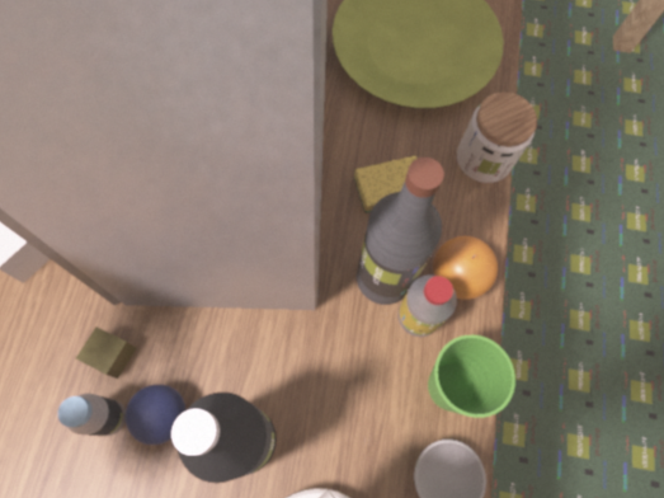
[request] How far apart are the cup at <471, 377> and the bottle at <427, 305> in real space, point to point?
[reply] 14.1 centimeters
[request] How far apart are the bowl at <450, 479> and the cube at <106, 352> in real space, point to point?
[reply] 43.0 centimeters
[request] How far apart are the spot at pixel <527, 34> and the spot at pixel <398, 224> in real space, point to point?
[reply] 170.0 centimeters
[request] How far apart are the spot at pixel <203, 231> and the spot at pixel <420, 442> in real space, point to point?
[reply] 38.8 centimeters
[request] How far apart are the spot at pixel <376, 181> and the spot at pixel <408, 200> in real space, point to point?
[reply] 28.0 centimeters
